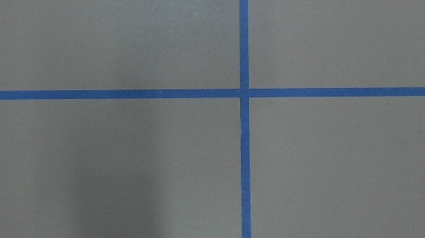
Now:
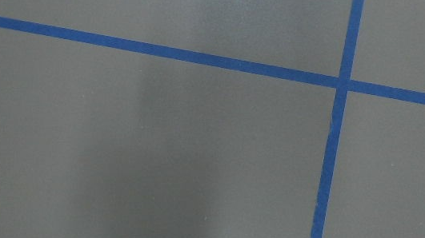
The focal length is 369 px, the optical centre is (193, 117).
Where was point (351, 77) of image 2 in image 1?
[250, 86]
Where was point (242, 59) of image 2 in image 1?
[162, 88]
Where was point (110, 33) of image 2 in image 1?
[51, 87]
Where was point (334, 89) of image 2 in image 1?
[238, 98]
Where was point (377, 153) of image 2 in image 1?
[280, 142]
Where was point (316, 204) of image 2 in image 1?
[241, 191]
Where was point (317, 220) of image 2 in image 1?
[245, 204]
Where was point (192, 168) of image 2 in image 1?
[138, 183]
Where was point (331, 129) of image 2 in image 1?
[242, 130]
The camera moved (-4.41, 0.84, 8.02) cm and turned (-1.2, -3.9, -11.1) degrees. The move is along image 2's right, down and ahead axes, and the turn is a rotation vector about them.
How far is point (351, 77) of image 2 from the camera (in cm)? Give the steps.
Match in image 1: (250, 86)
Lens distortion: small
Corrected for the turn = (250, 86) rotated by (1.2, 3.9, 11.1) degrees = (282, 92)
Shift in x = 282 - 351 = -69 px
Pixels from centre = 282 - 193 = 89 px
Depth = (focal length * move right - pixels from centre * move ahead) / shift = (369 * (-4.41) - 89 * 8.02) / (-69) = (-1627.29 - 713.78) / (-69) = -2341.07 / (-69) = 33.9 cm
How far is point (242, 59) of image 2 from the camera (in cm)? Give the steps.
Match in image 1: (162, 88)
Lens distortion: small
Corrected for the turn = (162, 88) rotated by (1.2, 3.9, 11.1) degrees = (194, 77)
Shift in x = 194 - 242 = -48 px
Pixels from centre = 194 - 193 = 1 px
Depth = (focal length * move right - pixels from centre * move ahead) / shift = (369 * (-4.41) - 1 * 8.02) / (-48) = (-1627.29 - 8.02) / (-48) = -1635.31 / (-48) = 34.1 cm
